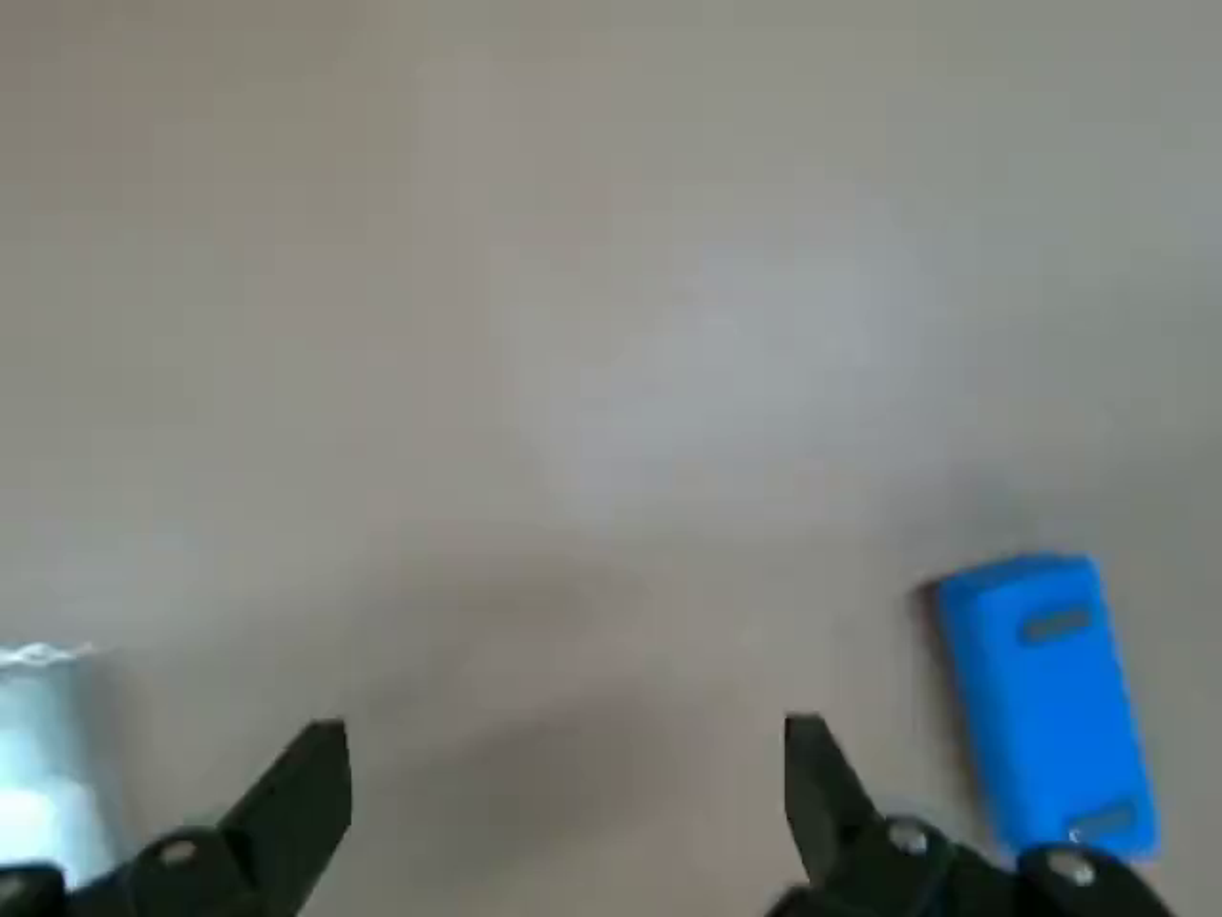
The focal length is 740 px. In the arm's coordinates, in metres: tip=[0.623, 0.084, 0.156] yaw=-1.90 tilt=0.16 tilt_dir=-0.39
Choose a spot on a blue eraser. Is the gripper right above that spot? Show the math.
Blue eraser: at (1024, 619)
Where the gripper would land: (591, 611)
Gap right in the picture ≈ 0.163 m
Gap up in the picture ≈ 0.001 m
Picture right, in the arm's axes = (cos(yaw), sin(yaw)) = (cos(-1.90), sin(-1.90)) = (-0.323, -0.946)
Picture up, in the arm's axes = (-sin(yaw), cos(yaw)) = (0.946, -0.323)
Move = gap right × picture right + gap up × picture up = 0.163 × (-0.323, -0.946) + 0.001 × (0.946, -0.323) = (-0.052, -0.155) m
Goal = tip + move = (0.623, 0.084) + (-0.052, -0.155) = (0.571, -0.071) m
Distance to move = √((-0.052)² + (-0.155)²) = 0.163 m
Lined up (within 0.02 m)? 0.163 ≥ 0.02, so no
